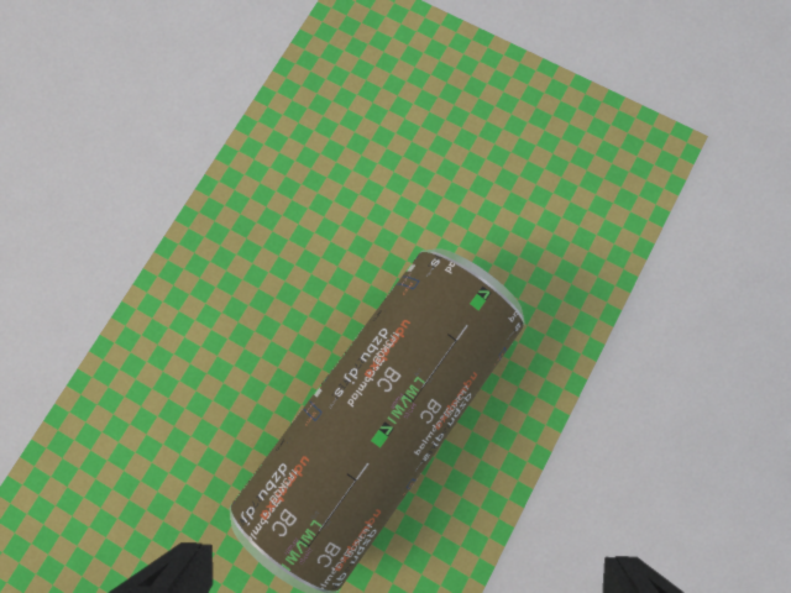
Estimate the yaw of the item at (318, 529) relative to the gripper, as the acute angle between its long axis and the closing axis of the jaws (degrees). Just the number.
55
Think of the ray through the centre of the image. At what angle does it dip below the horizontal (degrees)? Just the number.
78
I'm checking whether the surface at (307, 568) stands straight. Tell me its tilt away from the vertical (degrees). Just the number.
63
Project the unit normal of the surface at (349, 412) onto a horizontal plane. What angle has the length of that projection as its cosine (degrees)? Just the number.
71
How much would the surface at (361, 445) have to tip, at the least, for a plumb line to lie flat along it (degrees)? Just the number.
85
